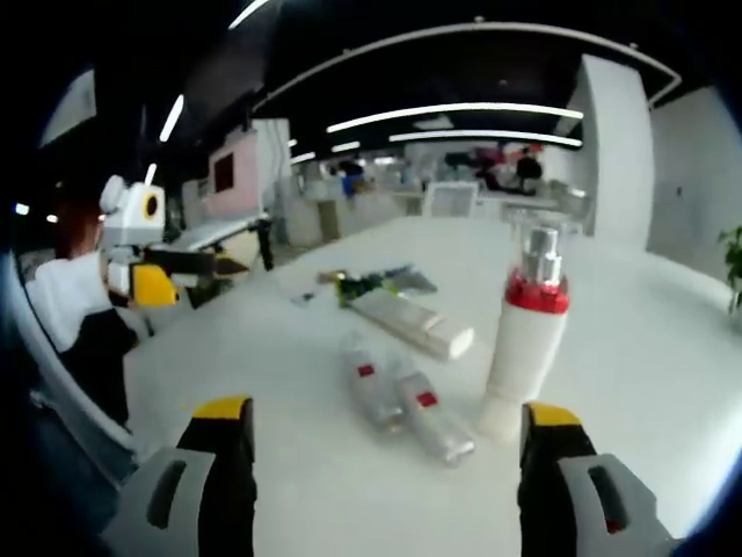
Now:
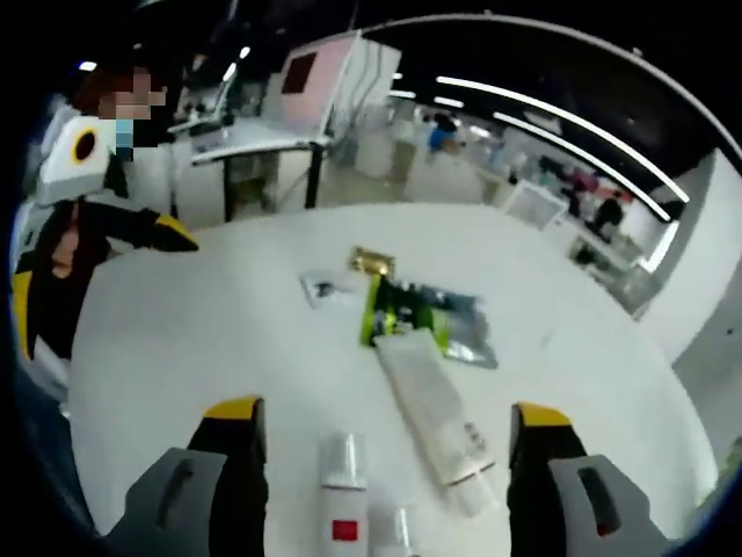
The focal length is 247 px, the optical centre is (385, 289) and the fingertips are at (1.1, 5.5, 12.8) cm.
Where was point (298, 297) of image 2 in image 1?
[291, 307]
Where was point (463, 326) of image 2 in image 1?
[404, 280]
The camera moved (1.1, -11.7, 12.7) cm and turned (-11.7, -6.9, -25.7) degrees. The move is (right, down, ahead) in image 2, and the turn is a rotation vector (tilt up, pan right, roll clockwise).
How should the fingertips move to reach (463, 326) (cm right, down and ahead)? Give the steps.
Match in image 1: (404, 280)
Lens distortion: small
Without the rotation = (404, 280) rotated by (11.7, 6.9, 25.7) degrees = (448, 246)
Shift in y = 246 - 326 = -80 px
Pixels from centre = 246 - 289 = -43 px
Depth = (focal length * move down - pixels from centre * move ahead) / shift = (247 * (-11.7) - (-43) * 12.7) / (-80) = (-2889.9 - (-546.1)) / (-80) = -2343.8 / (-80) = 29.3 cm
Right of the camera ≈ 9.5 cm
Down from the camera ≈ 4.5 cm
From the fingertips = (right, down, depth) - fingertips = (9.5, 4.5, 29.3) - (1.1, 5.5, 12.8) = (8.4, -1.0, 16.5) cm
Between the fingers? no
